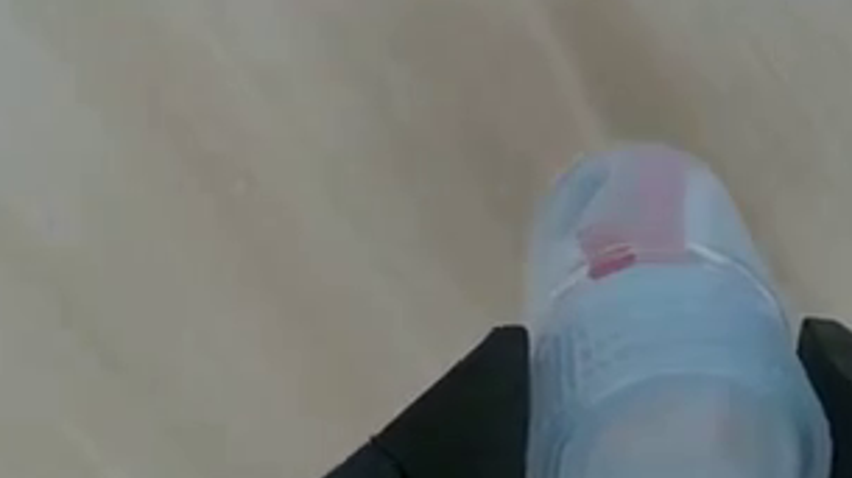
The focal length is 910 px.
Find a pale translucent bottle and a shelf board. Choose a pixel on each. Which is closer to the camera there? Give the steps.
Pale translucent bottle: at (663, 389), depth ≈ 8.4 cm
Shelf board: at (76, 40), depth ≈ 28.8 cm
Compare the depths: 8.4 < 28.8
Closer to the camera: pale translucent bottle
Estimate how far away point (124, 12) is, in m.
0.285
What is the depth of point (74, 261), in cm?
30.5
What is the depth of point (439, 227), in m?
0.211
